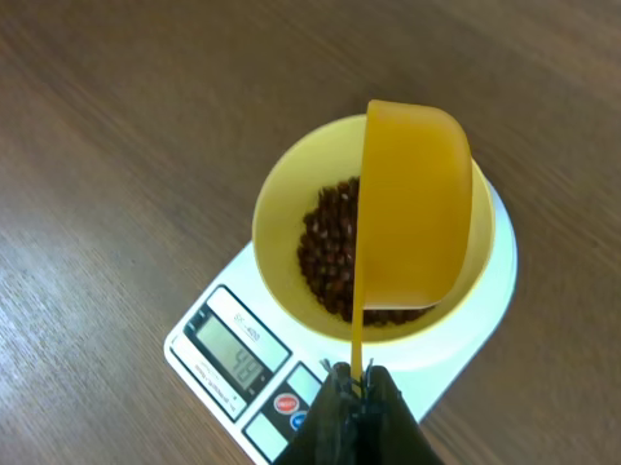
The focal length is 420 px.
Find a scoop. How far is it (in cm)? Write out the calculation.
Position in the image: (415, 172)
Edges: (357, 239), (465, 247)
Apparent span = sqrt((465 - 357)^2 + (247 - 239)^2) = 108 px
Actual span: about 2.8 cm
Depth = focal length * actual span / apparent span = 420 * 2.8 / 108 = 10.9 cm
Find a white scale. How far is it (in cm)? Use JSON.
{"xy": [243, 354], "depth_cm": 26.0}
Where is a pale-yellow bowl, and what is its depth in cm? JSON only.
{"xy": [318, 163], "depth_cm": 24.0}
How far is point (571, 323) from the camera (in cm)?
26.0
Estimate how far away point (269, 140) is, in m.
0.331
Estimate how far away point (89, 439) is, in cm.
27.6
